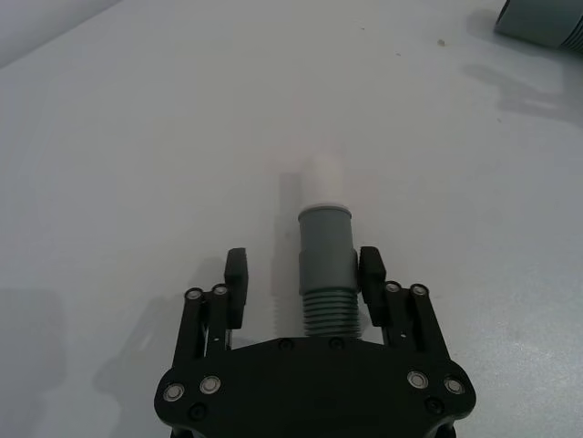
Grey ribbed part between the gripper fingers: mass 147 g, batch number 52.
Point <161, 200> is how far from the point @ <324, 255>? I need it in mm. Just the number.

98

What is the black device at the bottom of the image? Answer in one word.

Gripper

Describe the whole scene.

A black two-fingered gripper is open over a pale, smooth surface. Between its fingers is a grey cylindrical part with a ribbed end near the gripper and a whitish tip at the other end. Part of another grey object with ridges shows in the top right corner, and soft shadows fall across the surface.

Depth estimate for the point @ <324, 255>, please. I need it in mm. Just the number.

160

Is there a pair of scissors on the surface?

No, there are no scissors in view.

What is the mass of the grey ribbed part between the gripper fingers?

Its mass is 147 g.

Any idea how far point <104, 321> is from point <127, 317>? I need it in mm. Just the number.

11

